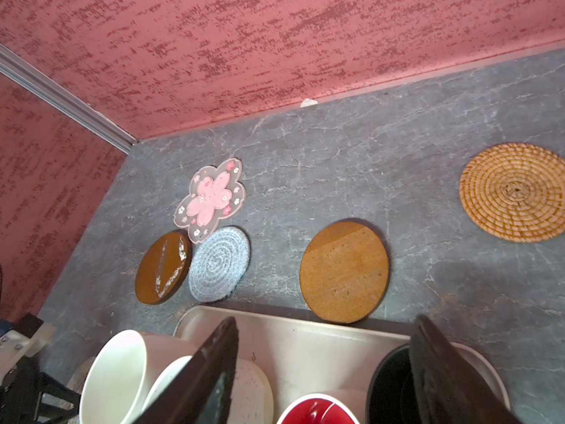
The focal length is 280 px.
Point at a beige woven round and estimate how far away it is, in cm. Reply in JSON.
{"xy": [519, 187], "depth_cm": 28.8}
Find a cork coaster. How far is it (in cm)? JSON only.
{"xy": [345, 256], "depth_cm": 32.8}
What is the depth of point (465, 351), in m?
0.237
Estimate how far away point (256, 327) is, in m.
0.340
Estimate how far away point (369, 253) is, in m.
0.317
